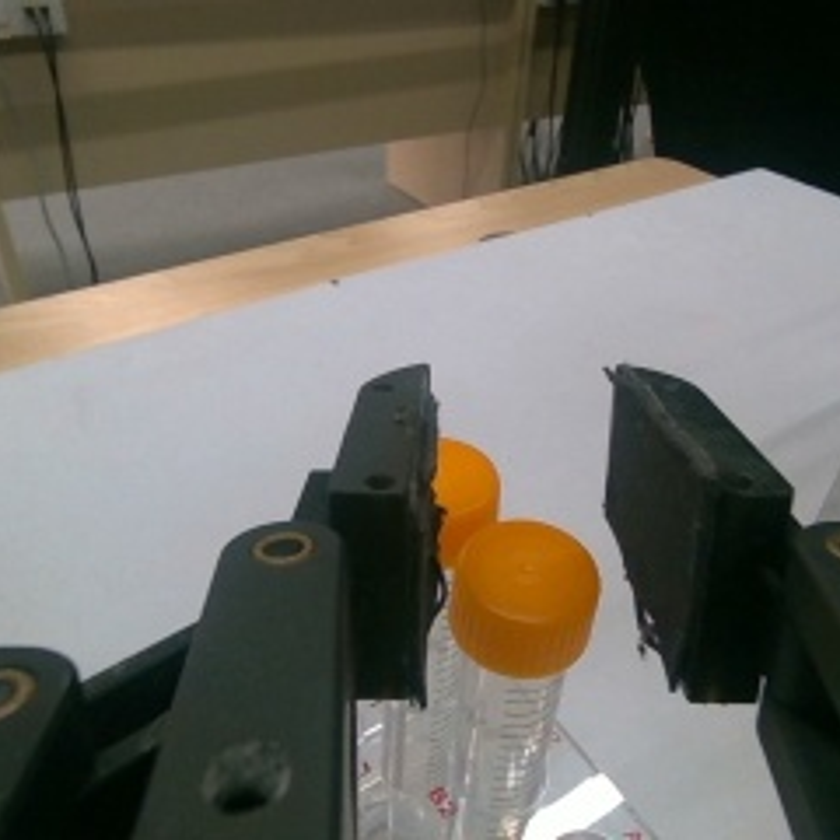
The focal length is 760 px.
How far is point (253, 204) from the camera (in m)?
2.257
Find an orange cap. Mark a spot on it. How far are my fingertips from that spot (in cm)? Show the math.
Where the fingertips would meet: pixel (511, 433), depth ≈ 11.2 cm
Orange cap: pixel (523, 593), depth ≈ 10.4 cm
Ahead = object depth - fingertip depth = 10.4 - 11.2 = -0.8 cm
Right of the fingertips ≈ 0.1 cm
Down from the fingertips ≈ 2.2 cm
Straight-line distance = √(ahead² + right² + down²) = √((-0.8)² + 0.1² + 2.2²) = 2.3 cm
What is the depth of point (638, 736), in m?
0.219
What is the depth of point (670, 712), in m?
0.226
